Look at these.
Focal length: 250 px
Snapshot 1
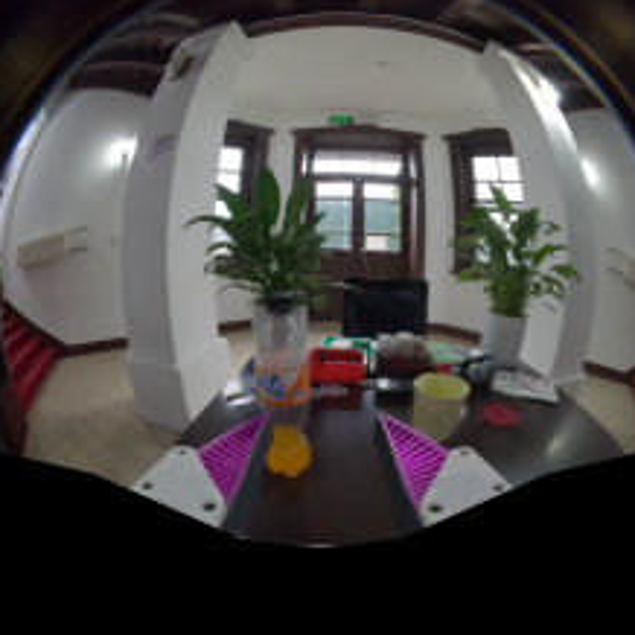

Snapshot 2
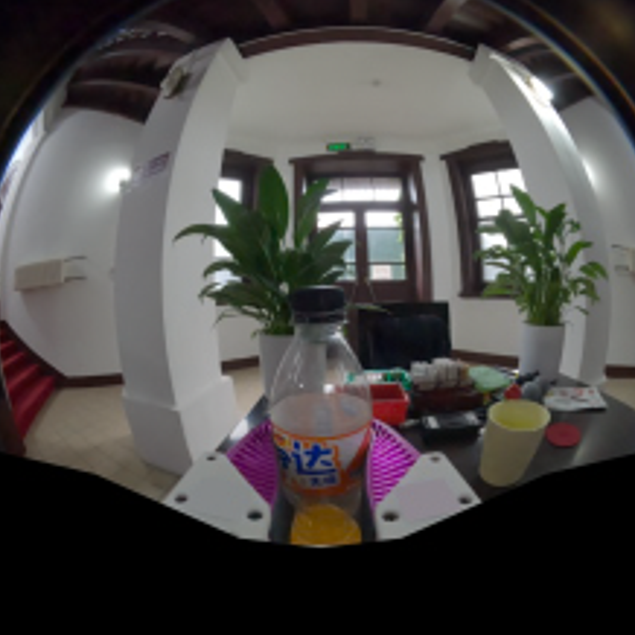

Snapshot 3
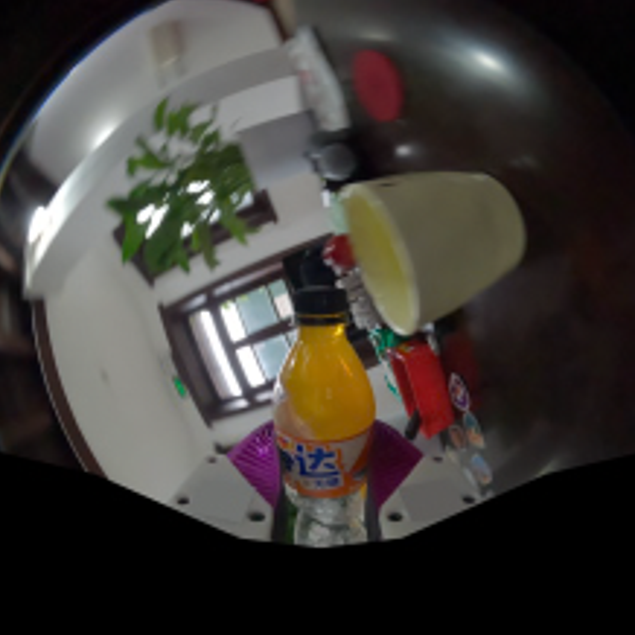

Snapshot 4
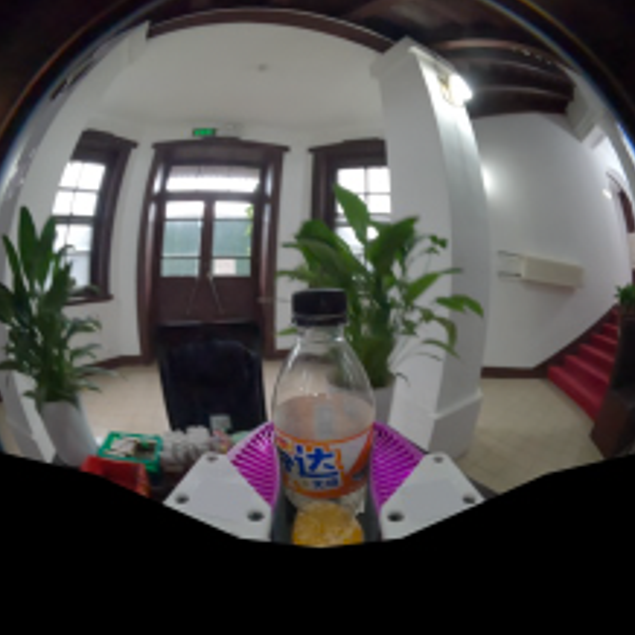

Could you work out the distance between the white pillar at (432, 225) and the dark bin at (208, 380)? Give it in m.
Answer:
1.18 m
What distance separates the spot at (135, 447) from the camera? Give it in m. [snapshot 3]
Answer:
2.00 m
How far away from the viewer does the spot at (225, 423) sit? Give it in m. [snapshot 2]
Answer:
1.52 m
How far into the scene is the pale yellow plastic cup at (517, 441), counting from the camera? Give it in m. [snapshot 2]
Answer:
0.19 m
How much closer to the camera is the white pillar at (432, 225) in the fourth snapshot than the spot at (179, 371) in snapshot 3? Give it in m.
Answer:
2.17 m
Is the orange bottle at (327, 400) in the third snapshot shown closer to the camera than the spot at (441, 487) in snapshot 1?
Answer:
no
